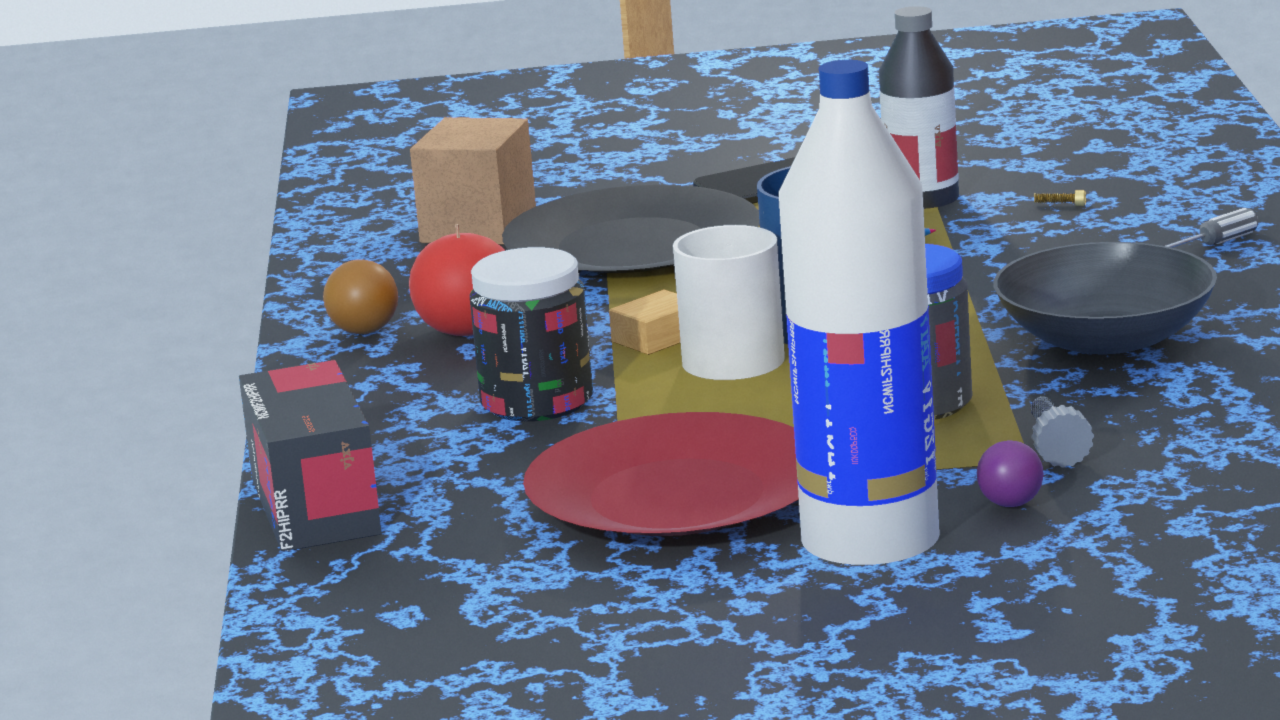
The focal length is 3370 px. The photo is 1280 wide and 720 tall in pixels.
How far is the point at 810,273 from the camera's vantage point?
2.052 m

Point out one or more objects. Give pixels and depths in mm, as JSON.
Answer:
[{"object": "plate", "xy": [668, 473], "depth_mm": 2259}, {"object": "jar", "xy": [530, 334], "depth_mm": 2348}]

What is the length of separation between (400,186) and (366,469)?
74.4 centimetres

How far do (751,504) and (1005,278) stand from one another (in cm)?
35.9

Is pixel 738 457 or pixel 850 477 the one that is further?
pixel 738 457

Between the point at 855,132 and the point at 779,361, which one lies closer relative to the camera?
the point at 855,132

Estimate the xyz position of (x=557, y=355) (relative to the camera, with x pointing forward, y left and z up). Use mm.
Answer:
(2358, 58, 3)

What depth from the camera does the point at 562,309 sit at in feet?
7.711

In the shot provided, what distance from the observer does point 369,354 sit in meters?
2.528

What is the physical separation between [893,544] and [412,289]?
0.561m

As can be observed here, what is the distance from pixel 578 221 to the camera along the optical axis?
275.5cm

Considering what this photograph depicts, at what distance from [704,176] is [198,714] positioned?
1.447 metres

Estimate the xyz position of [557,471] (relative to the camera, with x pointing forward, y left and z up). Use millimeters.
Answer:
(2250, 55, -74)

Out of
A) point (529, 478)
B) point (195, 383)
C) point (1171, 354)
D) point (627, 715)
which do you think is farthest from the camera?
point (195, 383)

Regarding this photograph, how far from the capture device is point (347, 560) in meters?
2.179

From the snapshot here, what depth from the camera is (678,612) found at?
2.067m

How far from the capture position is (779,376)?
7.938 ft

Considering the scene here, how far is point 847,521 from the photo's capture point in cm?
210.3
